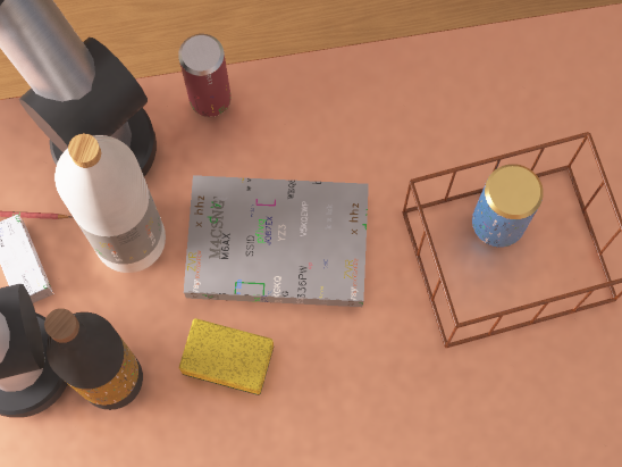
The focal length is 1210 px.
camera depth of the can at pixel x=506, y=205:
1.37 meters
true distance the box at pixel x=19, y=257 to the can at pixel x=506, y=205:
0.58 meters
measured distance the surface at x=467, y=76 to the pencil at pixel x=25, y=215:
0.58 meters
